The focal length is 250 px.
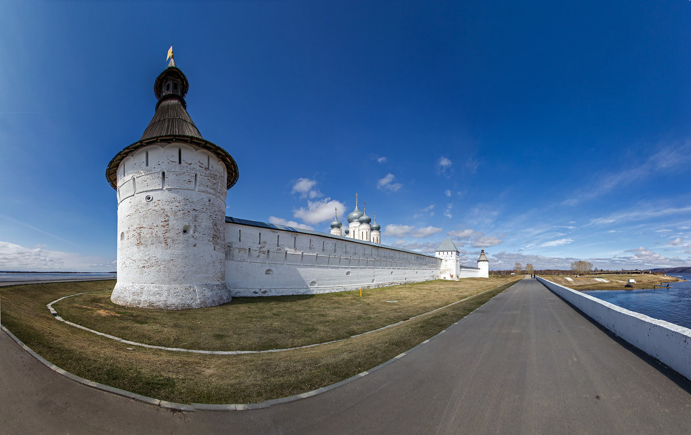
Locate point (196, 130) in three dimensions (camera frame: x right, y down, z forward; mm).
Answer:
(-9889, -5754, 16609)

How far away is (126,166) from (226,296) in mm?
9953

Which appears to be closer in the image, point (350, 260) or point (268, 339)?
point (268, 339)

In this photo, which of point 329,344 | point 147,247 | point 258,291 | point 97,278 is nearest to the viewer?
point 329,344

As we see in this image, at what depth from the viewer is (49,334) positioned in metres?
6.30

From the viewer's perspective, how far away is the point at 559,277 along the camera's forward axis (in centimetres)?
7338

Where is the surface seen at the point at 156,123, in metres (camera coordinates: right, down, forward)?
(-12.17, -6.04, 16.14)

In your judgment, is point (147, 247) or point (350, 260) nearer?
point (147, 247)

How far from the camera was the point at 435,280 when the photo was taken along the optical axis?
1918 inches

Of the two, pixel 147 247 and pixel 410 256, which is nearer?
pixel 147 247

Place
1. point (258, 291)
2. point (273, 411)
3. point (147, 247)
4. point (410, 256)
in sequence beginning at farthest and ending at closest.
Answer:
point (410, 256), point (258, 291), point (147, 247), point (273, 411)

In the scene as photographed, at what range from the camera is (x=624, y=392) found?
4.16 m

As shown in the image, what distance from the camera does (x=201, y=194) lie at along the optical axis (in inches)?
590

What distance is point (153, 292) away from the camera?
13078mm

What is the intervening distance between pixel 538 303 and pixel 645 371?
36.8 feet

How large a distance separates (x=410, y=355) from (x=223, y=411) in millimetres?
3984

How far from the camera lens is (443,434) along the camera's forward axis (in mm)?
3170

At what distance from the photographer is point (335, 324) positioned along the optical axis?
449 inches

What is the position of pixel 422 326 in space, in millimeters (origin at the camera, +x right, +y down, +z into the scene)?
(2690, 3828, 8781)

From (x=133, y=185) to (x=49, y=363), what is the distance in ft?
42.7

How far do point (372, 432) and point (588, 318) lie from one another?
11.8 metres

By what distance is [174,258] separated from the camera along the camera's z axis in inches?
538

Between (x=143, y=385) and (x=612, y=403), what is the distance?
7.69 m
